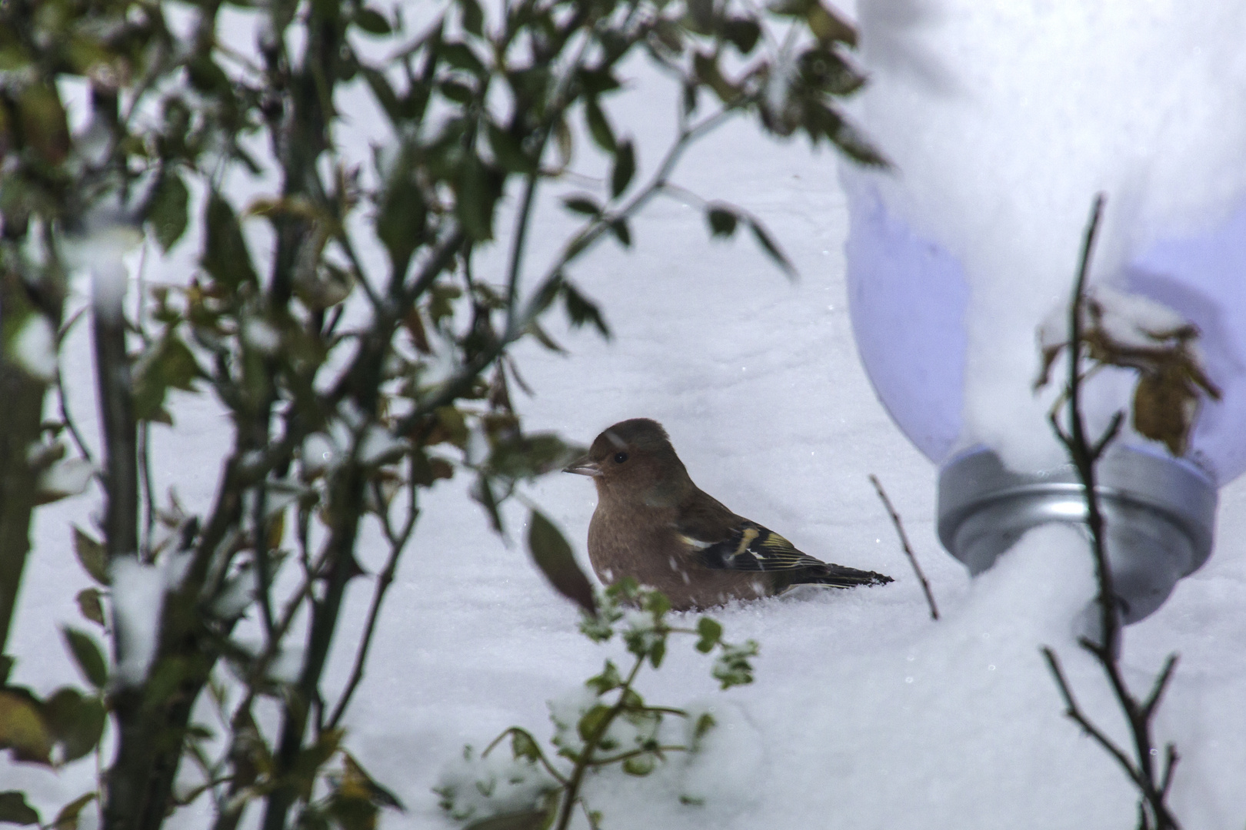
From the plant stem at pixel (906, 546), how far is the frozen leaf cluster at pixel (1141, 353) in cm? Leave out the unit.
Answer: 22.5
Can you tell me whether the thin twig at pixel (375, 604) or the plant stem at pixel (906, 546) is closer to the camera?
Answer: thin twig
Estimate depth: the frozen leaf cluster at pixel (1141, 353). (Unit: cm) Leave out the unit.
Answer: 65.0
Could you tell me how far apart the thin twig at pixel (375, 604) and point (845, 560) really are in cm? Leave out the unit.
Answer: 43.2
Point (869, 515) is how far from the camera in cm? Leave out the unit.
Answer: 104.7
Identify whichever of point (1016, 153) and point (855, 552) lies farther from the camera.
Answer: point (855, 552)
